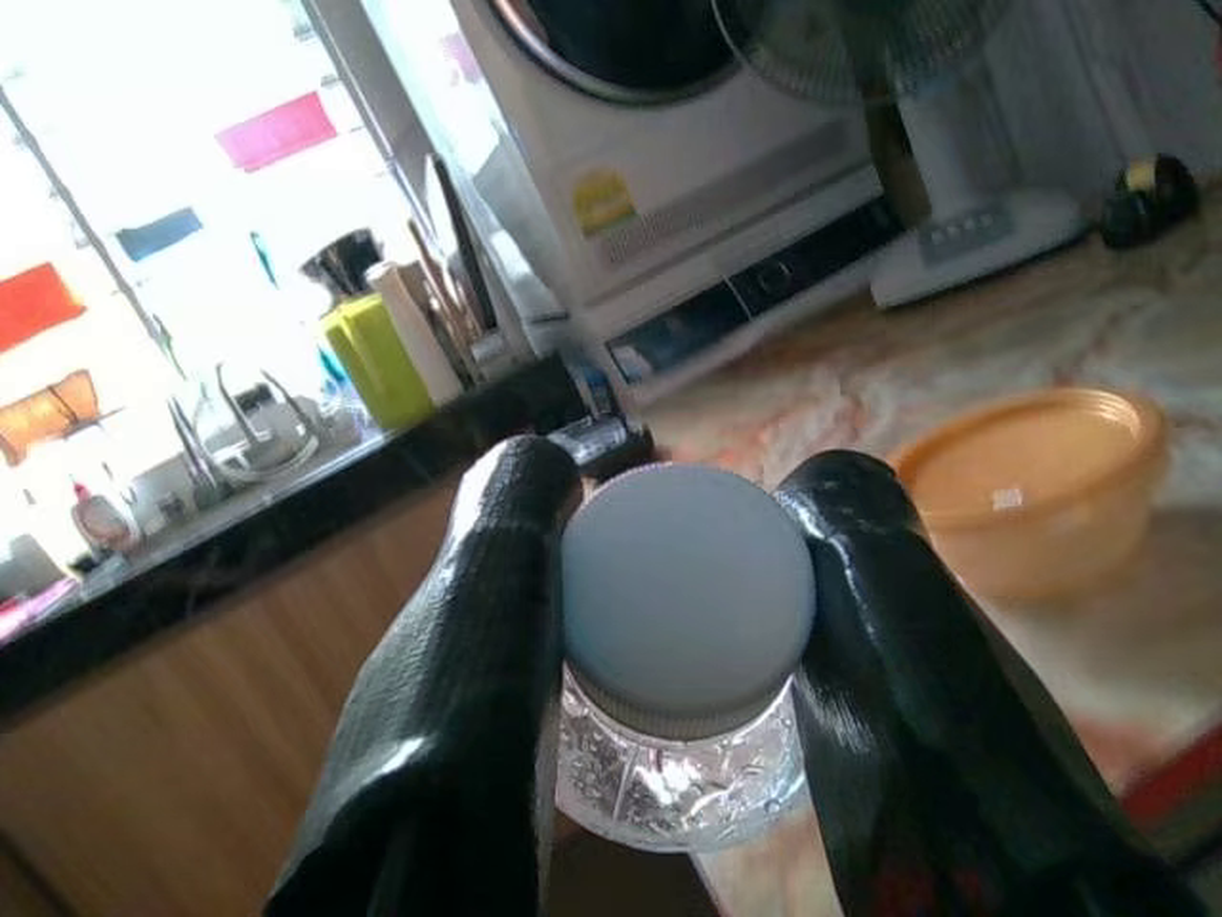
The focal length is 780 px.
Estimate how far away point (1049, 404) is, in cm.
38.5
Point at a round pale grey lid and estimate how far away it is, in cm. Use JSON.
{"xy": [690, 577], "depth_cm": 7.9}
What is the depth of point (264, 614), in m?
1.079
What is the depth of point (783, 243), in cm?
112.7
